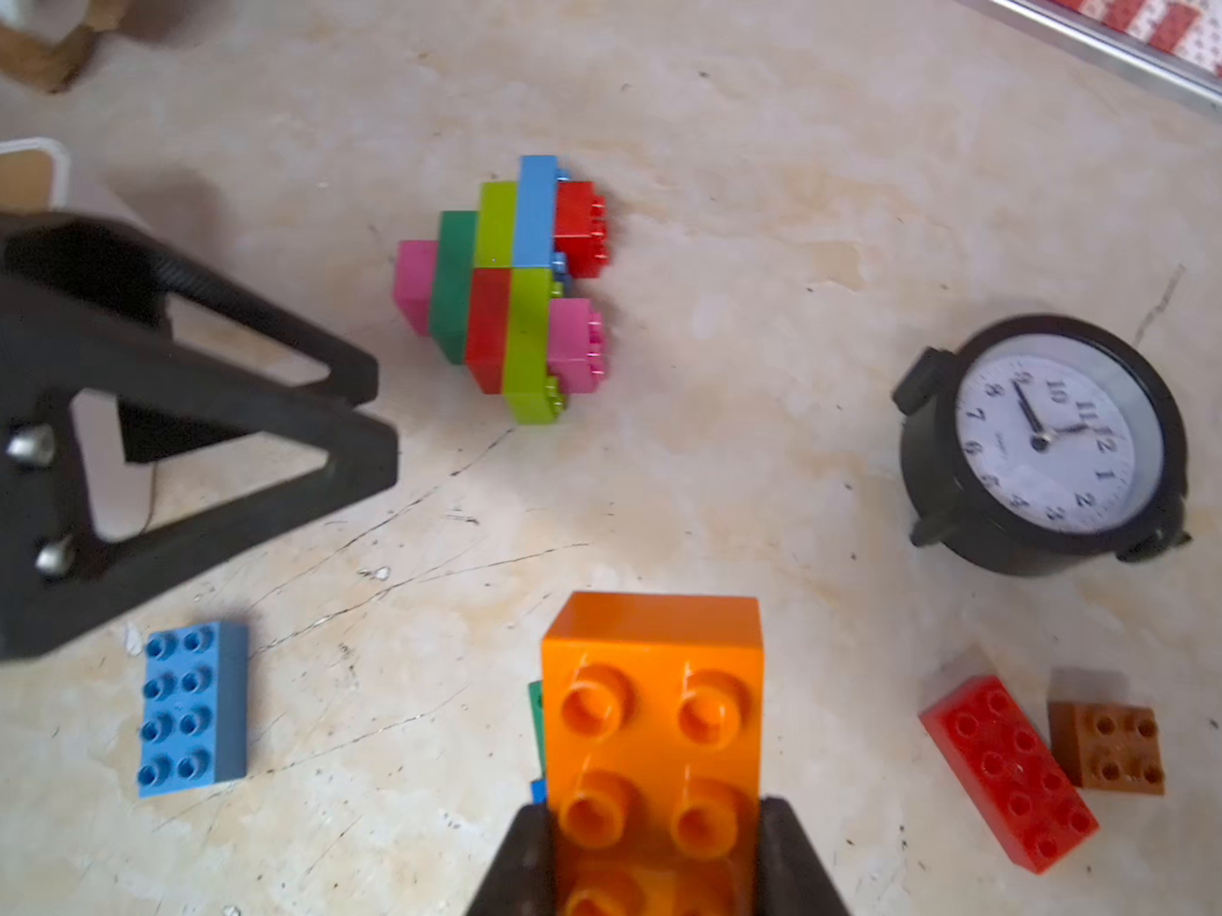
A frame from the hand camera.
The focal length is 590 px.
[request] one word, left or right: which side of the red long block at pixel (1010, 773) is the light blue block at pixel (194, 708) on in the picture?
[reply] left
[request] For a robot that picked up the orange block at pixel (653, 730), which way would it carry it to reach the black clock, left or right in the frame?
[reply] right
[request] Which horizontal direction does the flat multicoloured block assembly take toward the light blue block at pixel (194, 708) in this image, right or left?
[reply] left
